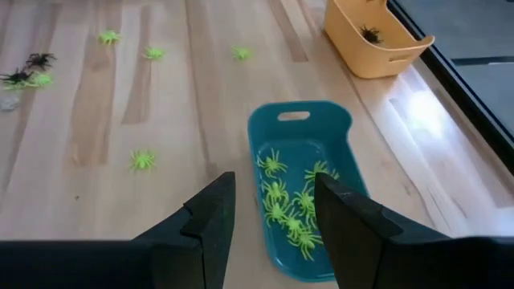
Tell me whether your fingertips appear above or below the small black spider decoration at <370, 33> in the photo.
below

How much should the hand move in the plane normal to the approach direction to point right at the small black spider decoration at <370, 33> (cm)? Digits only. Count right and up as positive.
[17.3, 7.3]

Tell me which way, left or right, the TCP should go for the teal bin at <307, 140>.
right

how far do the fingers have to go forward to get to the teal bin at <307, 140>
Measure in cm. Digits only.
17.6

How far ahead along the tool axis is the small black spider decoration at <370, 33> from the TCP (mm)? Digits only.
355

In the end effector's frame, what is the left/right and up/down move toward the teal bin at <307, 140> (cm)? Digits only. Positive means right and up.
[4.7, -4.4]

